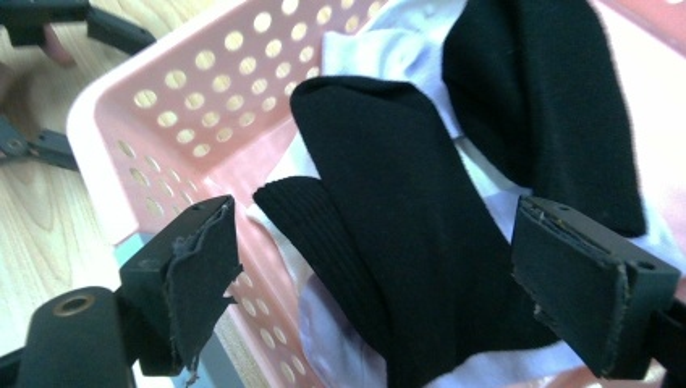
the spot at (413, 278) distance from lens (cm): 13.3
the spot at (182, 73) range from camera (cm): 14.9
pink perforated basket visible: 1
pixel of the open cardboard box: not in frame
